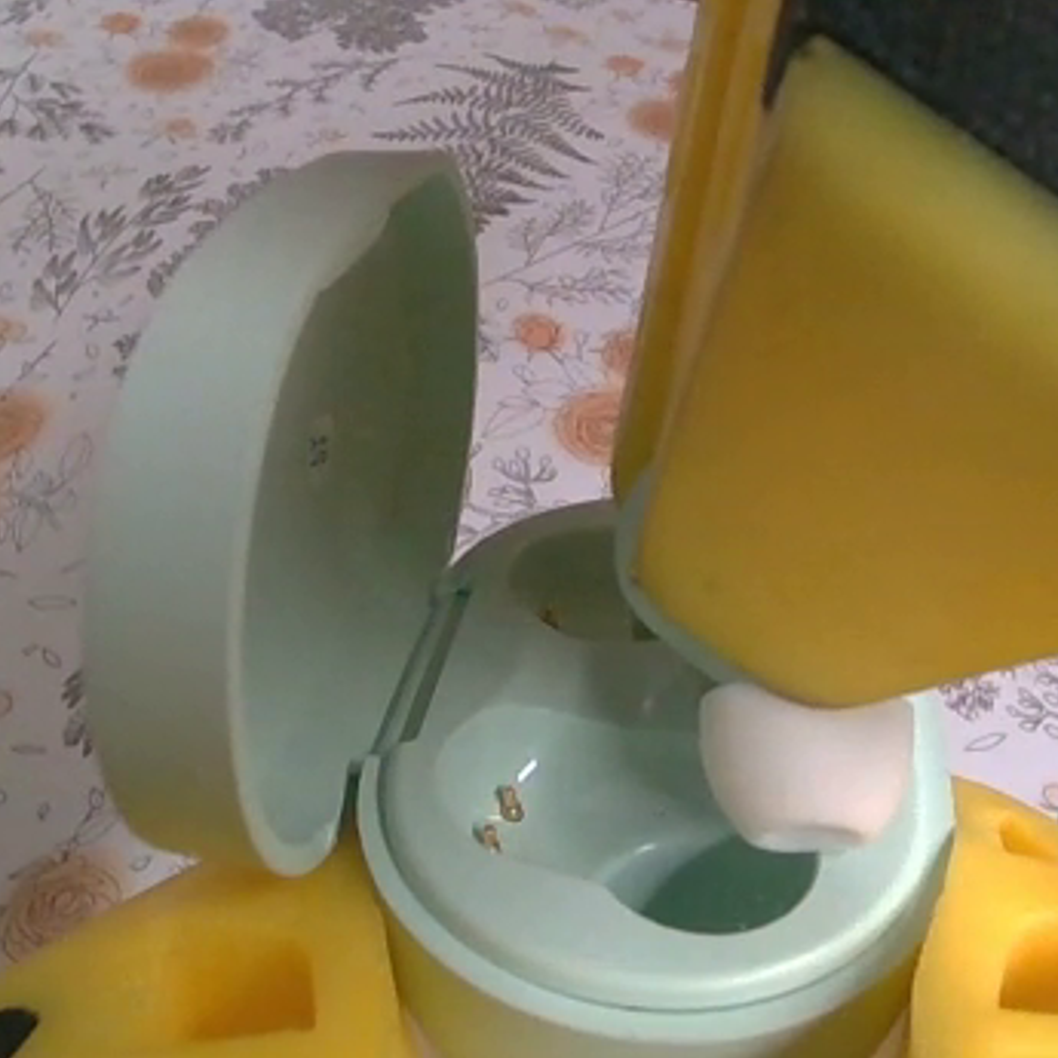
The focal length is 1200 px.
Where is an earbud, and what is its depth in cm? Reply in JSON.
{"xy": [798, 777], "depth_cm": 7.3}
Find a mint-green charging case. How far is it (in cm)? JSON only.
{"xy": [657, 985], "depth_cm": 6.3}
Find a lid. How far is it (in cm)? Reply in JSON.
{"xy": [329, 532], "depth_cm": 9.4}
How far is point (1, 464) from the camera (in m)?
0.378
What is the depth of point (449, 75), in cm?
58.7
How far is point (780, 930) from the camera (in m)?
0.067
